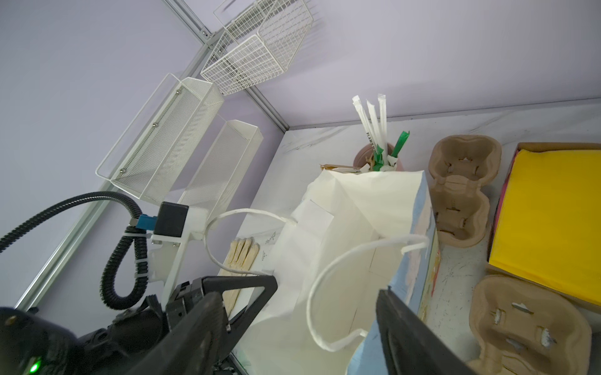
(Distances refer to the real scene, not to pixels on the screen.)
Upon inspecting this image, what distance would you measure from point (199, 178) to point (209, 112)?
0.214m

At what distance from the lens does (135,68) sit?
56.0 cm

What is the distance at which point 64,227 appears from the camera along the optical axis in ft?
1.595

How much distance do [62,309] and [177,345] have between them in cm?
70.7

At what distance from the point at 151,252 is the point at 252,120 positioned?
69.2cm

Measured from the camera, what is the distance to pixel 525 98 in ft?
1.426

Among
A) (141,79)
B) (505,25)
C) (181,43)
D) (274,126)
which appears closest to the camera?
(505,25)

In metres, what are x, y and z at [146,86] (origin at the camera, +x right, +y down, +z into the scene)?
(-0.415, -0.246, 0.581)

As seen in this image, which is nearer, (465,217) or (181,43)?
(465,217)

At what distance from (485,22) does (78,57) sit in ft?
2.744

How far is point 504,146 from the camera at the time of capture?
0.417m

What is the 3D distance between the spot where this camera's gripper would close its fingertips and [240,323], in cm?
15.6

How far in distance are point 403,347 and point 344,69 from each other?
0.602 m

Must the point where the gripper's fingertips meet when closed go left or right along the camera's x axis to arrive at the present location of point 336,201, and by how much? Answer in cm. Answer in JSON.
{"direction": "right", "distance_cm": 5.4}

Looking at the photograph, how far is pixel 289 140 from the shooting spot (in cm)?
87.0

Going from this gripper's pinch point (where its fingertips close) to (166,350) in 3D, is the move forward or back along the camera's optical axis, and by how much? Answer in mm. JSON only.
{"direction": "back", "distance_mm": 31}

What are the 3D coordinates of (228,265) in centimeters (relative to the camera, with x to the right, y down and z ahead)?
(-23.5, 26.7, 72.0)

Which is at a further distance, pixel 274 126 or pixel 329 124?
pixel 274 126

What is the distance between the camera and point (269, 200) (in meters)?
0.766

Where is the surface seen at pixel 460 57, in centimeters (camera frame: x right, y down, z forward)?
(32.8, -23.3, 42.3)

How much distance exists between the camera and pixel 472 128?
1.530 feet

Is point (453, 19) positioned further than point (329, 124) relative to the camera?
No

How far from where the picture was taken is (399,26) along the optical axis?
423mm

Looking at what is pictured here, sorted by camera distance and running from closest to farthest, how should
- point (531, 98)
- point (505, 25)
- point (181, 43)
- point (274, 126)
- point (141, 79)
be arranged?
point (505, 25), point (531, 98), point (141, 79), point (181, 43), point (274, 126)

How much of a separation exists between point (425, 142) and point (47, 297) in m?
0.939

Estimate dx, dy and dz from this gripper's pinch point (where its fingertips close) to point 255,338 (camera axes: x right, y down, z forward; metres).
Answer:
(-0.046, 0.117, 0.146)

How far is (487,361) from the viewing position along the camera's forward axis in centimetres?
28.3
